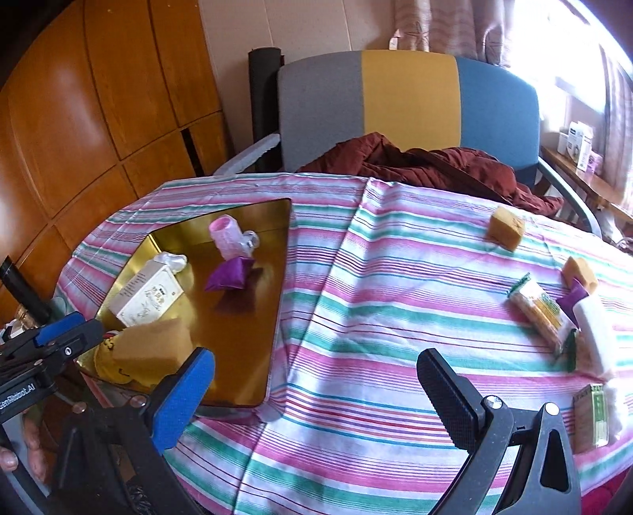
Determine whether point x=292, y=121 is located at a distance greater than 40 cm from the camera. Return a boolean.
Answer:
true
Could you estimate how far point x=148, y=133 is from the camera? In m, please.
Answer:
0.766 m
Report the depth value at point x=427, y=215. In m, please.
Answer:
0.353 m
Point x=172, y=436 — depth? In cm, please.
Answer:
6.2 cm
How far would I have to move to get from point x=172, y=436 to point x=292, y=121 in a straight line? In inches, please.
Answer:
43.9 in
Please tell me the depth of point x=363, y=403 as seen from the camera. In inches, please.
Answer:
7.2 in
